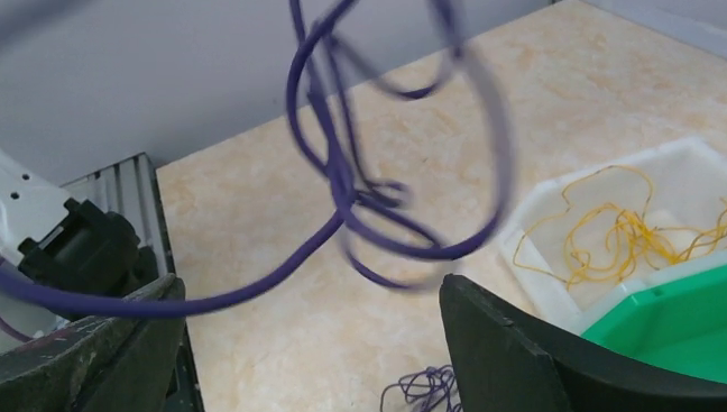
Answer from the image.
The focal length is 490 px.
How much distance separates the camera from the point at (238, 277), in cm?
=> 50.9
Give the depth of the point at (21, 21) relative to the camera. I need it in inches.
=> 21.6
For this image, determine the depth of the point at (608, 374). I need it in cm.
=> 7.6
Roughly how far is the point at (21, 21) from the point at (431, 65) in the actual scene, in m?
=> 0.540
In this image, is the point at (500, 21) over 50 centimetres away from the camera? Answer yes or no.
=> yes
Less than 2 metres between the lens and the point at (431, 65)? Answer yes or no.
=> yes
